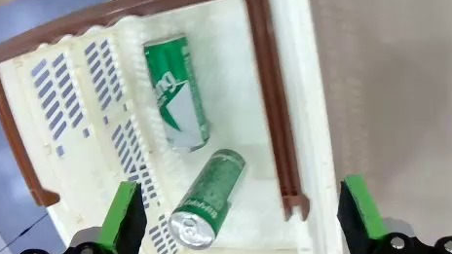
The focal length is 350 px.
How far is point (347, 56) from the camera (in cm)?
37.0
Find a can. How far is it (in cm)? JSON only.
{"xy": [196, 222], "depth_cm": 32.9}
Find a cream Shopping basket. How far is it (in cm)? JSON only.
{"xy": [74, 98], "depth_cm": 35.0}
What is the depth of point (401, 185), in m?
0.399
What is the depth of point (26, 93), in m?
0.287
